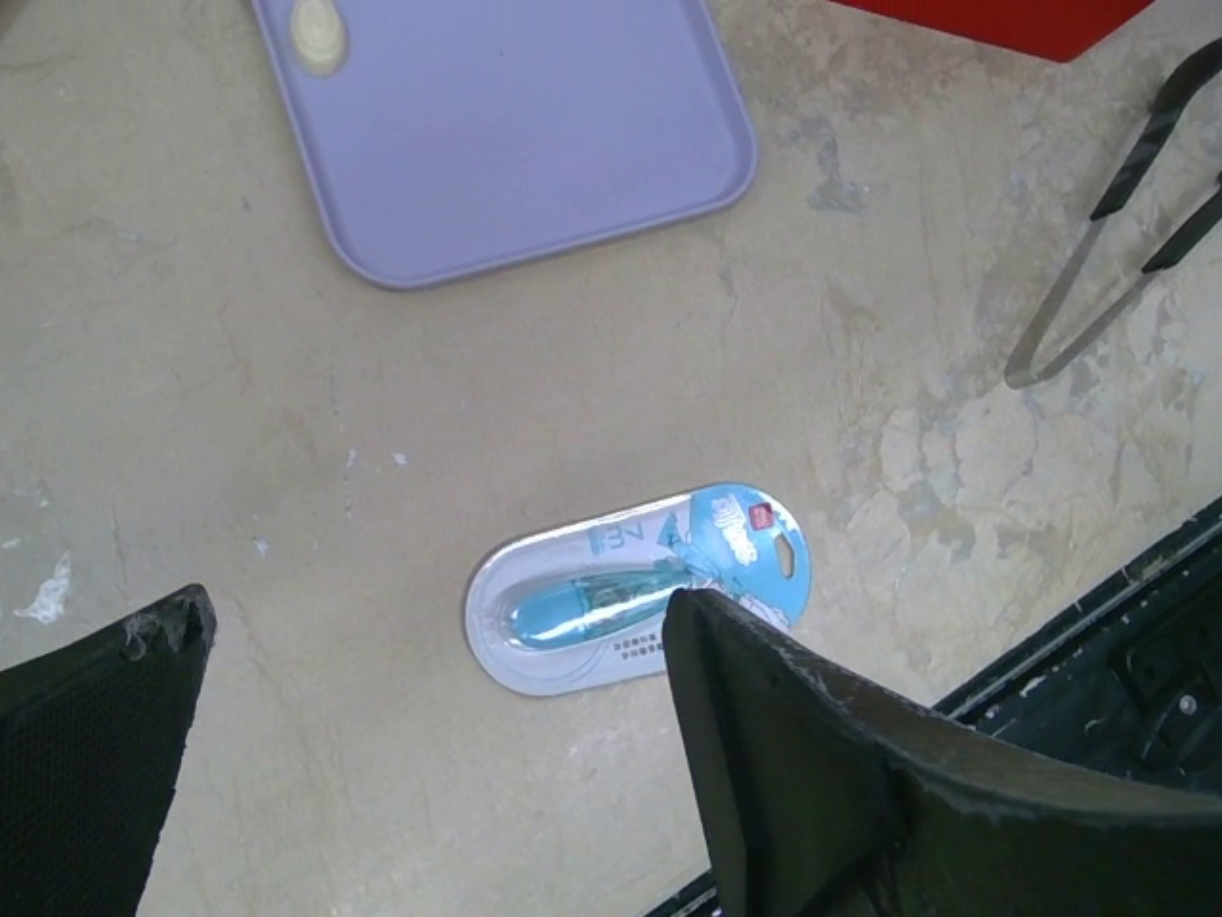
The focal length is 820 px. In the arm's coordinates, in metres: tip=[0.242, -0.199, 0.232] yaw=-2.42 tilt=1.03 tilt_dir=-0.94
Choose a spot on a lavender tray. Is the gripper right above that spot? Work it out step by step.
Lavender tray: at (524, 128)
Spot straight below the gripper: (400, 617)
Gap right in the image ~ 0.053 m
Gap up in the image ~ 0.236 m
Image right, in the arm's axes = (cos(yaw), sin(yaw)) = (cos(-2.42), sin(-2.42)) = (-0.751, -0.661)
Image up, in the arm's axes = (-sin(yaw), cos(yaw)) = (0.661, -0.751)
Move = gap right * image right + gap up * image up = 0.053 * (-0.751, -0.661) + 0.236 * (0.661, -0.751) = (0.116, -0.212) m
New position = tip + move = (0.242, -0.199) + (0.116, -0.212) = (0.358, -0.411) m
Distance to move = sqrt(0.116**2 + (-0.212)**2) = 0.242 m
Lined up (within 0.02 m)? 0.242 >= 0.02, so no
